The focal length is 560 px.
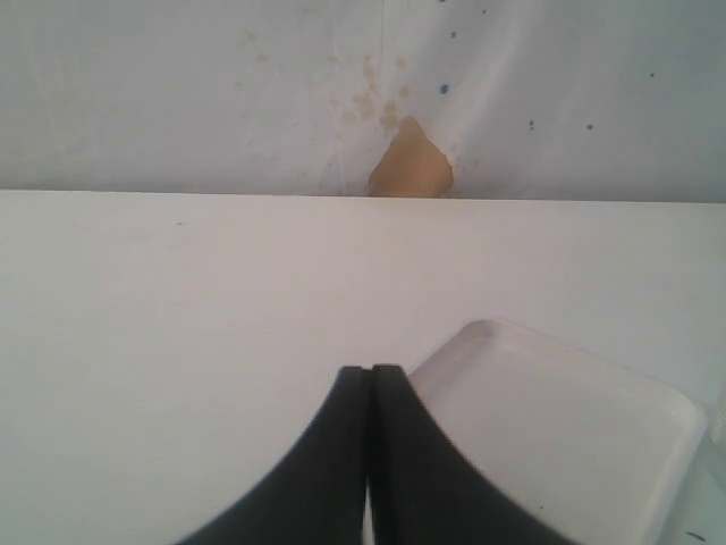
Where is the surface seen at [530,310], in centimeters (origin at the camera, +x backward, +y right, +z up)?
(-50.0, 15.1, -5.6)

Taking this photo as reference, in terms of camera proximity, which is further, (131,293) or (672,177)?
(672,177)

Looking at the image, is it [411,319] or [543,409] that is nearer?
[543,409]

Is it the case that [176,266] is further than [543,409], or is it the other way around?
[176,266]

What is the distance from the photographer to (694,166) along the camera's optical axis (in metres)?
0.724

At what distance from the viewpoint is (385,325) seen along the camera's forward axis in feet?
1.574

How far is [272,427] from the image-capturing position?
0.376m

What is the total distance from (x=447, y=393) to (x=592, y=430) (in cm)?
9.7

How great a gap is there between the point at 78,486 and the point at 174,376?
10.1cm

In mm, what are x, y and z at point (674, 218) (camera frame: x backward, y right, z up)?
(-675, 375, 34)

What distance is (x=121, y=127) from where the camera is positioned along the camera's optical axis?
708mm

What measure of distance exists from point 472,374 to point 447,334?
0.176 feet

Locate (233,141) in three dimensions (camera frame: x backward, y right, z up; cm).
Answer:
(-71.5, -16.4, 13.6)

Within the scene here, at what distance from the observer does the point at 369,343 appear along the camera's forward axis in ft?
1.500

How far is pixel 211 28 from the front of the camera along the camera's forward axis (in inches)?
25.17

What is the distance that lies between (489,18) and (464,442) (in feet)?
1.549

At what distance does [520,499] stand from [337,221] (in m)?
0.403

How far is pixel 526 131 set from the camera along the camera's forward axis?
0.703 m

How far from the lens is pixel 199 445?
0.363m

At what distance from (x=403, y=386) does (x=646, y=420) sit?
34.4 cm

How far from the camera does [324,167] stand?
73.5cm

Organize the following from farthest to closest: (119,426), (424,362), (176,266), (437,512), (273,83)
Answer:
(273,83) > (176,266) > (424,362) > (119,426) > (437,512)

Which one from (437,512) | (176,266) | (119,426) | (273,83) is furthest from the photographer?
(273,83)
